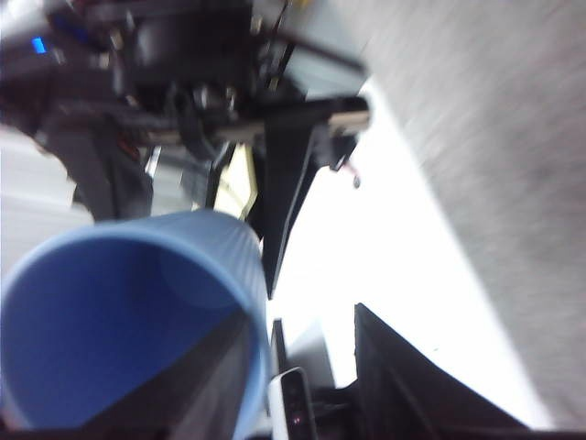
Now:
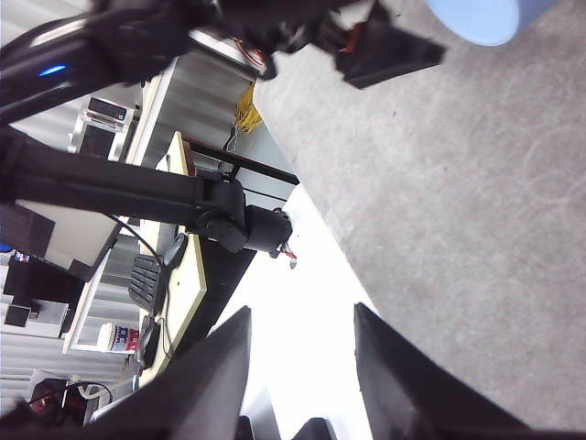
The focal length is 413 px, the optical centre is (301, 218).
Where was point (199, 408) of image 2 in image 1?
on the gripper
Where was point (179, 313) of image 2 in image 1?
hidden
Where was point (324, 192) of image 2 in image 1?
[401, 97]
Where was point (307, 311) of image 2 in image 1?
[370, 244]
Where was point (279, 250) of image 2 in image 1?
[339, 166]
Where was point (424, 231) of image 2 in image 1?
[553, 165]
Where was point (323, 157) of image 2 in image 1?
[403, 47]
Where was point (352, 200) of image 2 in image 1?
[442, 110]
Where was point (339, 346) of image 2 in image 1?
[409, 294]
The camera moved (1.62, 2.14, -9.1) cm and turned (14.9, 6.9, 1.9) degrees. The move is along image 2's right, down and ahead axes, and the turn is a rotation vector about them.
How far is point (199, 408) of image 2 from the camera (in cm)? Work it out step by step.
Same point in image 1: it moves with the camera, so can't triangulate
Depth ≈ 7.7 cm
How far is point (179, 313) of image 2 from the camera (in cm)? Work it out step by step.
Same point in image 1: hidden, so can't triangulate
Depth ≈ 94.3 cm
